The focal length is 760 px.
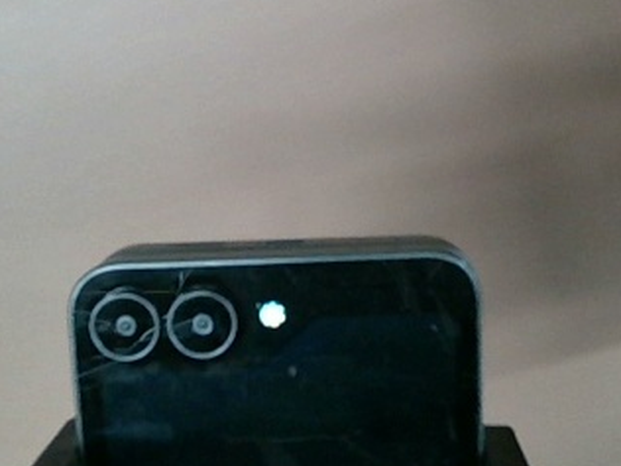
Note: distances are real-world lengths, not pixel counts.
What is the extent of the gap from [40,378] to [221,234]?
0.129 metres

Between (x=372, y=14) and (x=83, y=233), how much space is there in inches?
7.36

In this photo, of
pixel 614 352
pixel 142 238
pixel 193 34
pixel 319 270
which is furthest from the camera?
pixel 614 352

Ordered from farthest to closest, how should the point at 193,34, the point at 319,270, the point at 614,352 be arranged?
the point at 614,352
the point at 193,34
the point at 319,270

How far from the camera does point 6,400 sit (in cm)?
43.1

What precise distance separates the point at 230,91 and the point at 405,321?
0.858 feet

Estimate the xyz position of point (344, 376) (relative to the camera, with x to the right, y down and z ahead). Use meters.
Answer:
(0.007, 0.027, 0.146)

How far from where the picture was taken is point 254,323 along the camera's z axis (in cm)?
14.4

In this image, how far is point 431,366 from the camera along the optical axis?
0.145 metres

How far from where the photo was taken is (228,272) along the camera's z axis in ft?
0.465

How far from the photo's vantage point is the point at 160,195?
1.306 feet

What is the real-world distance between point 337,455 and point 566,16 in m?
0.300

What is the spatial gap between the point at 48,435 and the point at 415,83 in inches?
11.02

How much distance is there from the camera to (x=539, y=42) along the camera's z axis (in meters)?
0.378

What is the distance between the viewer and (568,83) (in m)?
0.385

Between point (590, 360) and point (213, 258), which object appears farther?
point (590, 360)

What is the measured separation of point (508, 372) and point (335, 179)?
0.493 ft

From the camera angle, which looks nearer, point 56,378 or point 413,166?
point 413,166

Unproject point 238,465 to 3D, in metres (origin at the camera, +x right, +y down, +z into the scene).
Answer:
(-0.014, 0.044, 0.150)

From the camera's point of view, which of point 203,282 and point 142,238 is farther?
point 142,238

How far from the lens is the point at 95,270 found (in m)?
0.142

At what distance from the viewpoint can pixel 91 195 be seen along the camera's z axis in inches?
15.64

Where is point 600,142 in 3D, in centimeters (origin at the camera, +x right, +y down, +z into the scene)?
(15.4, -4.8, 39.4)
